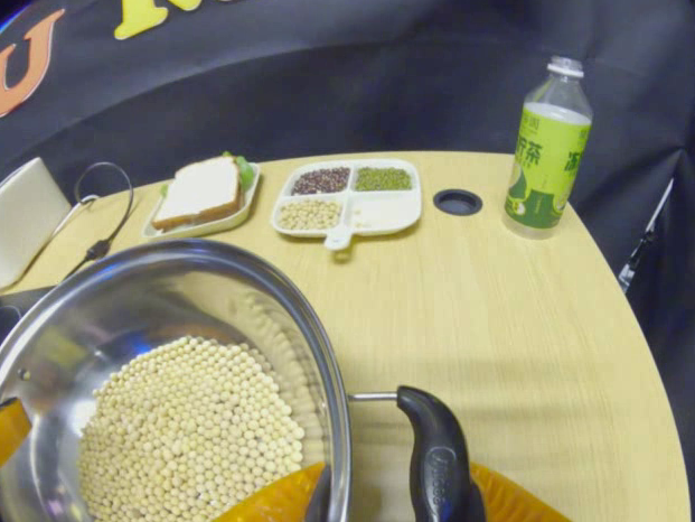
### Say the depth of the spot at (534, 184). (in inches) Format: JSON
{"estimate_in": 11.7}

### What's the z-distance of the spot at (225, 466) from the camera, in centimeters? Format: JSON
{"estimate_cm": 16.1}

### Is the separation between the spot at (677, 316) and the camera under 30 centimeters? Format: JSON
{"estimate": false}

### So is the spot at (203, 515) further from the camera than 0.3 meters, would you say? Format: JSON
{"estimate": false}

